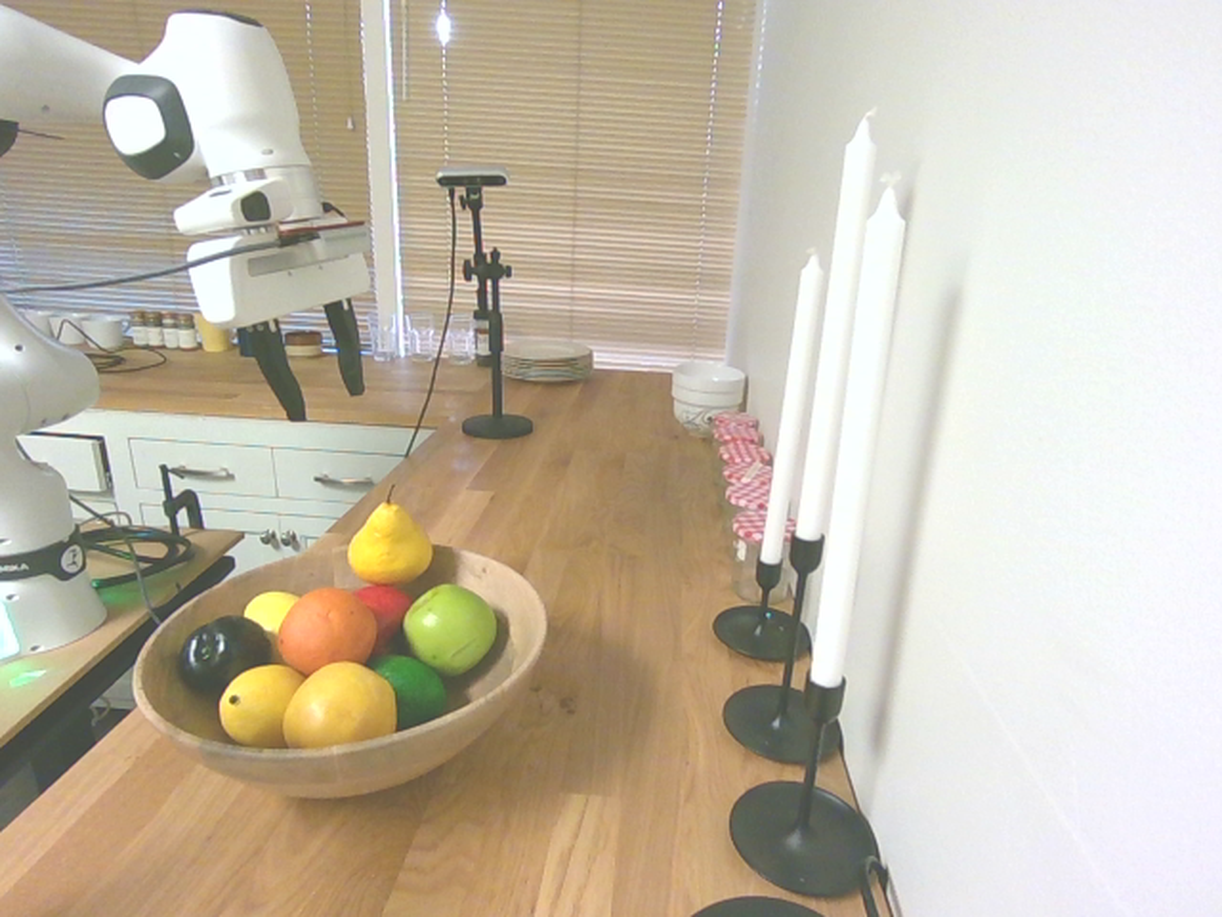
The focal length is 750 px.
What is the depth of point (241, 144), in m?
0.635
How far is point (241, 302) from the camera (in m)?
0.631
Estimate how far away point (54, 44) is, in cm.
73.1
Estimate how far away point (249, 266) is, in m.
0.644
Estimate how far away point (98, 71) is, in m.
0.758
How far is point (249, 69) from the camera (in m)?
0.621
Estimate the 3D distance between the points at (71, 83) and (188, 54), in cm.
24.0
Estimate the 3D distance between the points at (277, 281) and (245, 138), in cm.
11.9
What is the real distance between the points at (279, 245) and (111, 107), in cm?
17.5
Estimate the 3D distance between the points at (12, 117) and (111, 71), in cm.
10.4
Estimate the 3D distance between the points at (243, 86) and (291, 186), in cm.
8.2
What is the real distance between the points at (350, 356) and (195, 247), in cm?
18.2
